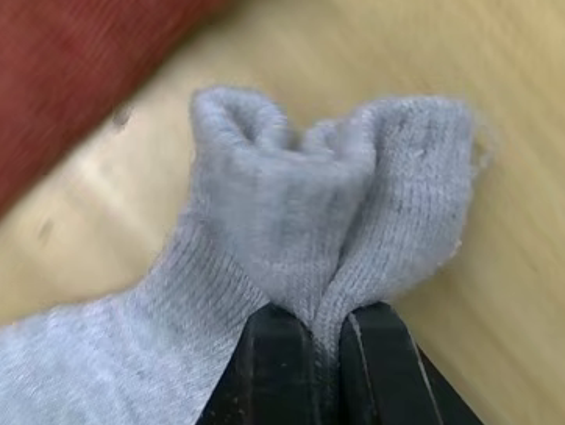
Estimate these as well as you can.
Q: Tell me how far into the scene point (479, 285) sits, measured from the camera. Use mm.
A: 115 mm
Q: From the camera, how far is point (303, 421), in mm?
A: 66 mm
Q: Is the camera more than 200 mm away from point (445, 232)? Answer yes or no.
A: No
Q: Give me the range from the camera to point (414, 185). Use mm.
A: 91 mm
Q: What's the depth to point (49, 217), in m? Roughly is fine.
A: 0.11 m
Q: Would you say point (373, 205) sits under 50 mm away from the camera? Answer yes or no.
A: No
